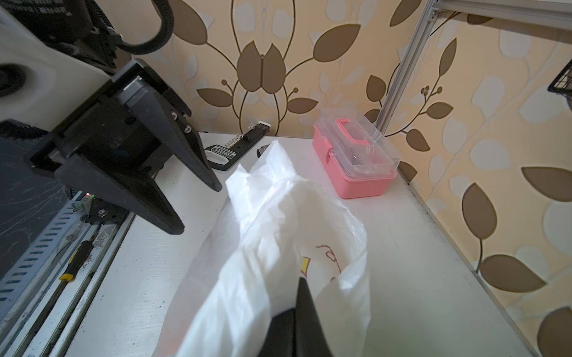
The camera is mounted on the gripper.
Say whether point 425,170 is located less than 30 centimetres from the camera that shot this. Return JSON.
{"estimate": false}

Work out whether point 238,89 or point 307,182 is the more distant one. Return JSON.
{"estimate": "point 238,89"}

Give me the range from the camera to point 455,326. (in centimeters) Return JSON.
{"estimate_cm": 35.9}

Quick check: how far is point 153,296 from point 425,170? (in centimeters) Return JSON.
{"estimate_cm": 66.6}

